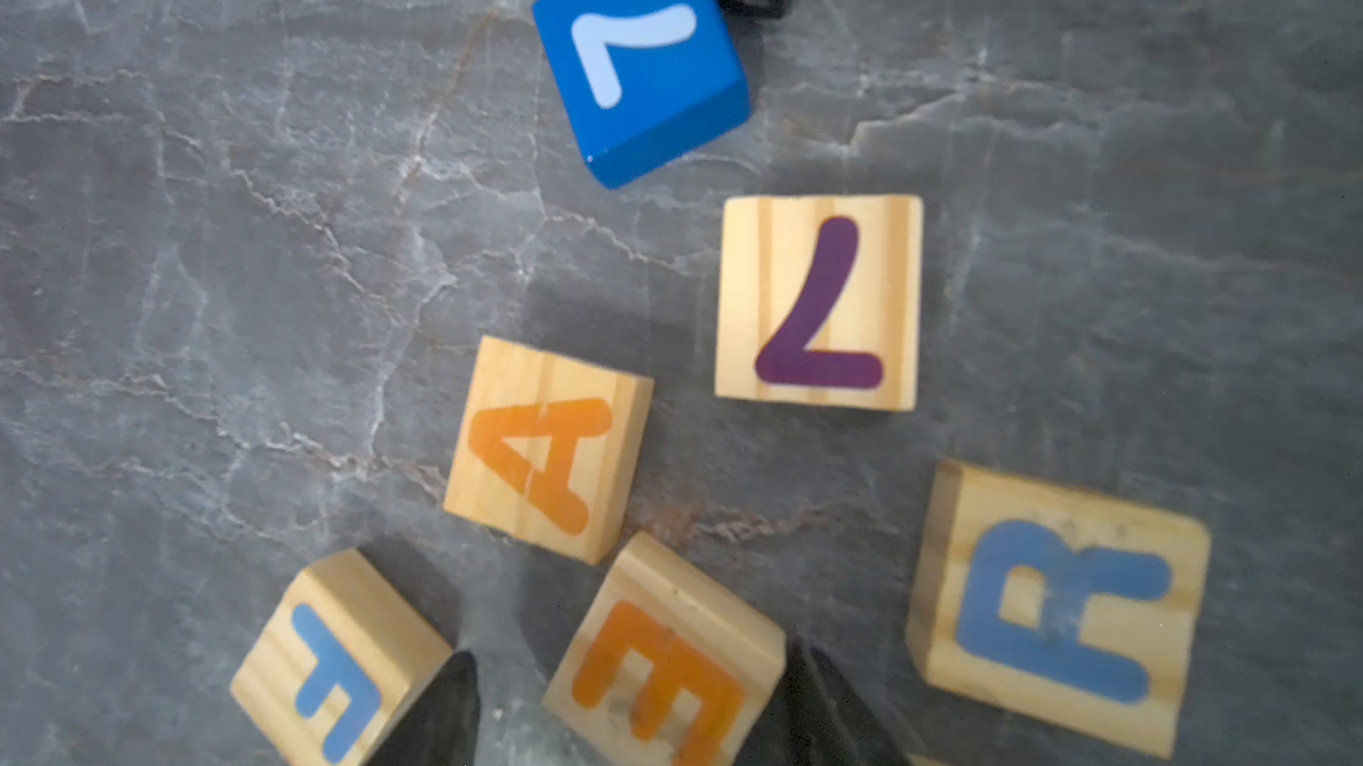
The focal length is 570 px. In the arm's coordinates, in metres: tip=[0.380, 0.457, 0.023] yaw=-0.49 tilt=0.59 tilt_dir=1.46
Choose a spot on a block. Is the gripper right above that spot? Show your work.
Block: at (821, 259)
Going straight down, the gripper lands at: (632, 689)
Offset right in the picture ≈ 0.031 m
Offset up in the picture ≈ 0.065 m
Picture right, in the arm's axes = (cos(yaw), sin(yaw)) = (cos(-0.49), sin(-0.49)) = (0.882, -0.471)
Picture up, in the arm's axes = (-sin(yaw), cos(yaw)) = (0.471, 0.882)
Move = offset right × picture right + offset up × picture up = 0.031 × (0.882, -0.471) + 0.065 × (0.471, 0.882) = (0.058, 0.043) m
Target = tip + move = (0.380, 0.457) + (0.058, 0.043) = (0.438, 0.500) m
Length of the move = √(0.058² + 0.043²) = 0.072 m
Lined up (within 0.02 m)? 0.072 ≥ 0.02, so no
